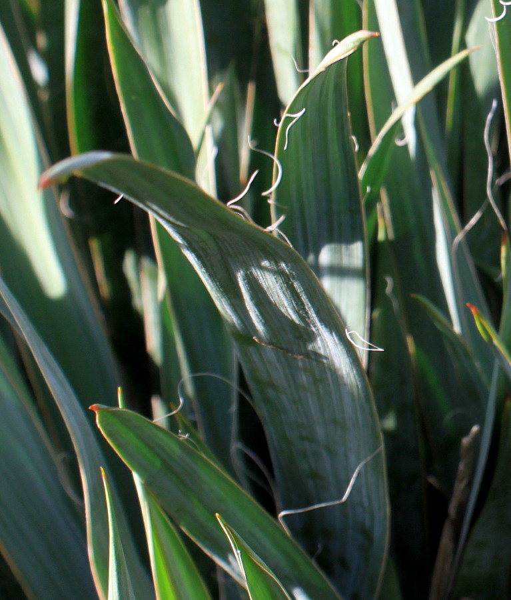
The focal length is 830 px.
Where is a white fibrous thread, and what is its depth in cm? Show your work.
Position in the image: (332, 502)
Edge pixels: (282, 526), (382, 449)
Span in the image = sqrt((382 - 282)^2 + (526 - 449)^2) = 126 px
True span ≈ 3.8 cm
Depth = focal length * true span / span in the image = 830 * 3.8 / 126 = 25.0 cm
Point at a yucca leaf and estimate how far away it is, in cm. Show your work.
Position in the image: (324, 186)
Edge pixels: (322, 61), (364, 359)
Span in the image = sqrt((364 - 322)^2 + (359 - 61)^2) = 301 px
True span ≈ 8.4 cm
Depth = focal length * true span / span in the image = 830 * 8.4 / 301 = 23.2 cm
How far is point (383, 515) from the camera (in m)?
0.250
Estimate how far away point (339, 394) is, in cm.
23.2
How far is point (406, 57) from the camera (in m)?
0.280
